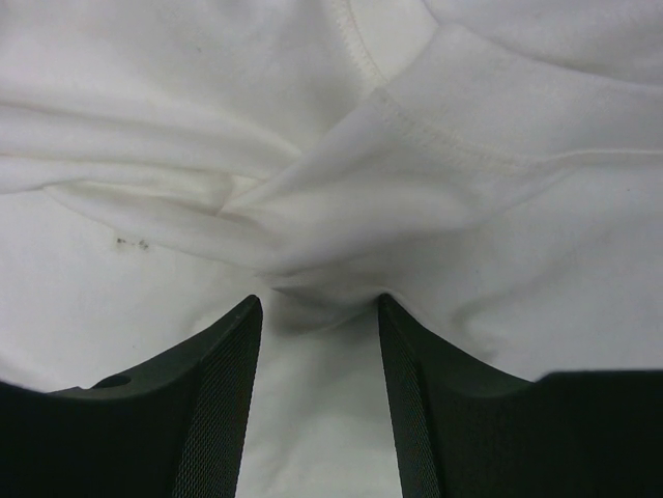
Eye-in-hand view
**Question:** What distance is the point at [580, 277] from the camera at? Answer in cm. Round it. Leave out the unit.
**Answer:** 13

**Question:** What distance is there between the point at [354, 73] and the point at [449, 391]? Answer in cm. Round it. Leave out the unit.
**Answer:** 11

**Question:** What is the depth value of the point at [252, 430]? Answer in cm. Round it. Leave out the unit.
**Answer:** 18

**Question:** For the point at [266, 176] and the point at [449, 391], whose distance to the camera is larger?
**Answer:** point at [266, 176]

